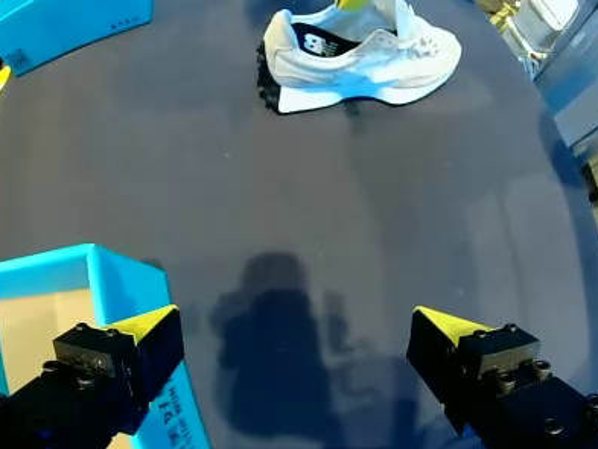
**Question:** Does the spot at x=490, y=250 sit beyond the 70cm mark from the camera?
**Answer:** No

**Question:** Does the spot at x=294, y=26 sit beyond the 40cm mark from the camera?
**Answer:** No

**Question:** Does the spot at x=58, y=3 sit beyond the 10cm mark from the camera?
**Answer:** Yes

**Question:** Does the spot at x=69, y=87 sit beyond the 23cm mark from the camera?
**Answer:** Yes

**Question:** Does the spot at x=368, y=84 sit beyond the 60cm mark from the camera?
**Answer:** No

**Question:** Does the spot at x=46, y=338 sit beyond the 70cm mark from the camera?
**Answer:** No

